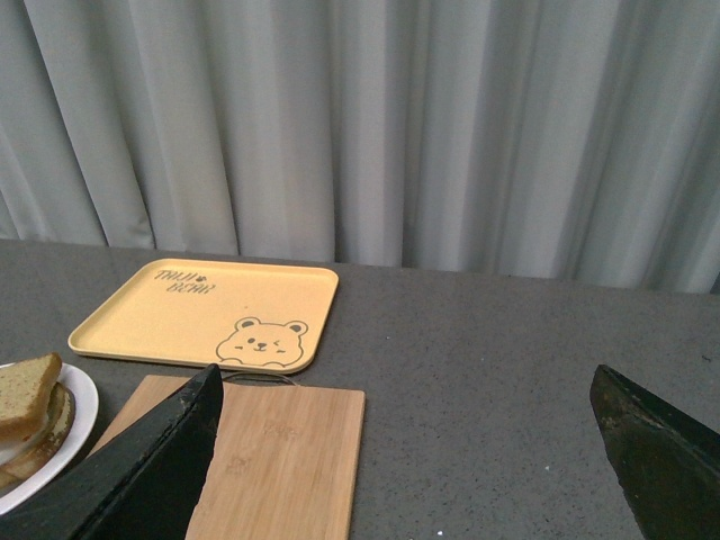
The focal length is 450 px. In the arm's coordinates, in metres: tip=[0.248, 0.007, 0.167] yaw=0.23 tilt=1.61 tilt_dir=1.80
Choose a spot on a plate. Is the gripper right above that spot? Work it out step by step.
Plate: at (83, 420)
Spot straight below the gripper: below the image
Offset right in the image: about -0.278 m
Offset up in the image: about 0.228 m
Image right, in the arm's axes = (cos(yaw), sin(yaw)) = (cos(0.23), sin(0.23)) = (0.974, 0.228)
Image up, in the arm's axes = (-sin(yaw), cos(yaw)) = (-0.228, 0.974)
Move = offset right * image right + offset up * image up = -0.278 * (0.974, 0.228) + 0.228 * (-0.228, 0.974) = (-0.323, 0.159) m
New position = tip + move = (0.248, 0.007) + (-0.323, 0.159) = (-0.075, 0.166) m
Length of the move = sqrt((-0.323)^2 + 0.159^2) = 0.360 m
Lined up (within 0.02 m)? 0.360 >= 0.02, so no
